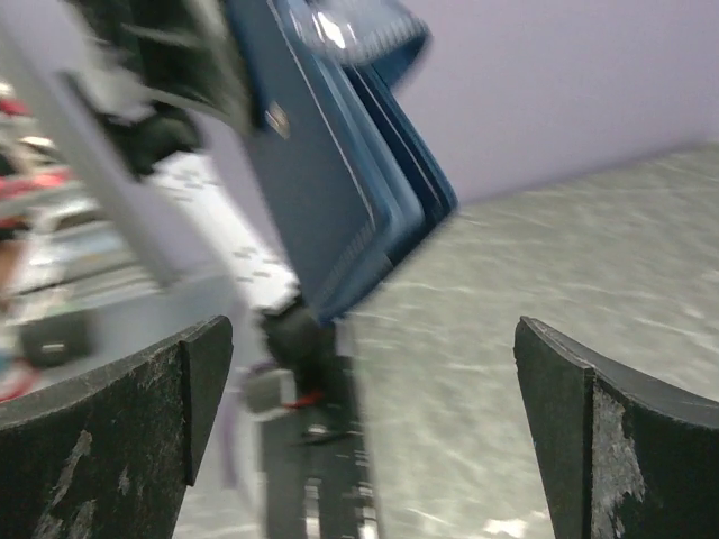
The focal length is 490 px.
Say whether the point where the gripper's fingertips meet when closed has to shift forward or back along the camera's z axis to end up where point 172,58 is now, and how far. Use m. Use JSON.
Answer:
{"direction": "forward", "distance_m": 0.048}

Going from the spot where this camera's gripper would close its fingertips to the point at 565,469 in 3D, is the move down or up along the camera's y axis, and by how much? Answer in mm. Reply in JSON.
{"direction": "down", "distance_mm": 26}

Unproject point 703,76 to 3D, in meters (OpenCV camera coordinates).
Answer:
(0.566, -0.317, 0.756)

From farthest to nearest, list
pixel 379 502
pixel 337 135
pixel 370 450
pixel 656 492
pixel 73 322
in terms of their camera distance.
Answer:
pixel 73 322
pixel 370 450
pixel 379 502
pixel 337 135
pixel 656 492

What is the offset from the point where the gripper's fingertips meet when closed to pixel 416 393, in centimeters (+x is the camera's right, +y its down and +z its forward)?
(6.6, 13.5, 45.0)

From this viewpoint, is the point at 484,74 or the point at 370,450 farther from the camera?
the point at 484,74

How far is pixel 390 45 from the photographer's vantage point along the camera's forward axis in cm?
11.7

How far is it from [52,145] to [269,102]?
2.099ft

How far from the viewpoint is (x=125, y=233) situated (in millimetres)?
766

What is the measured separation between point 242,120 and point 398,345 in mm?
518

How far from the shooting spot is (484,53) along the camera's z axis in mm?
682

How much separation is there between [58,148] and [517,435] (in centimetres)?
68.3

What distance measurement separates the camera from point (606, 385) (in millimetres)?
84

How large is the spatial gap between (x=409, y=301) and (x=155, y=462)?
0.619 meters

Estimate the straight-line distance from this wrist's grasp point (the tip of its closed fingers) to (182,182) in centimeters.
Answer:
43.6

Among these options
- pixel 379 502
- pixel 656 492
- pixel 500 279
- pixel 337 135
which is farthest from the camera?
pixel 500 279

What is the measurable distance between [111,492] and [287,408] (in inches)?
21.76

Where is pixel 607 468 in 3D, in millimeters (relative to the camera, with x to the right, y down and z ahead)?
(44, 35, 83)

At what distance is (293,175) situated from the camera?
0.521ft

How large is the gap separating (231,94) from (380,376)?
1.652 feet

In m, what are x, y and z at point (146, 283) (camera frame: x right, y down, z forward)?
(-0.373, 0.025, 0.882)

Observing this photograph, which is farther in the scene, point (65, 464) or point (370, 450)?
point (370, 450)

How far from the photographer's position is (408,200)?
0.127 m

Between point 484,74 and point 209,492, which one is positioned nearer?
point 209,492

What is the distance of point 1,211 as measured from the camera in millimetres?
1183

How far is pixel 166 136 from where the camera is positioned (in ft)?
1.709

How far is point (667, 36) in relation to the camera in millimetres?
700
